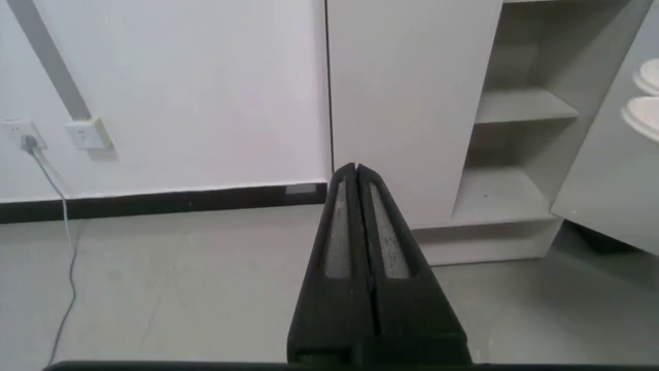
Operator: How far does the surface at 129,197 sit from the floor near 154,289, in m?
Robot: 0.236m
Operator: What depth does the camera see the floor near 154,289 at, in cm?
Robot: 63.6cm
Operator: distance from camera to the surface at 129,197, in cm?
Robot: 75.0cm
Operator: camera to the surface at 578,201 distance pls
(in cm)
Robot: 53.5cm
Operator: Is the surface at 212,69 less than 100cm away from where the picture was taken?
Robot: Yes
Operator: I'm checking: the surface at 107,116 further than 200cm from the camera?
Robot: No
